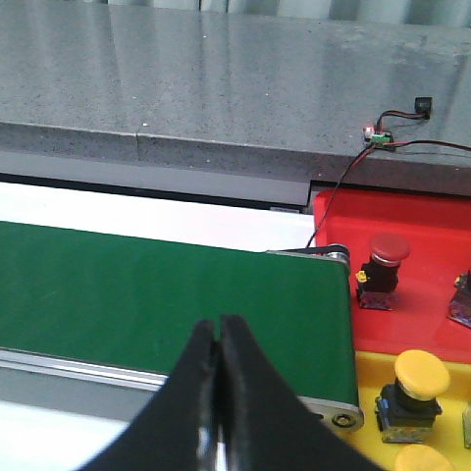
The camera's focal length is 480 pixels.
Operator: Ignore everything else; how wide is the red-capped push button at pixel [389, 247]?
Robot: About 3.4 cm, judging by the image.
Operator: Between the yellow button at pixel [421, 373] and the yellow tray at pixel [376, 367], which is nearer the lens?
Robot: The yellow button is closer to the camera.
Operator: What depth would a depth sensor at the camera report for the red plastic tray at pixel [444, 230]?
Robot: Depth: 60.0 cm.
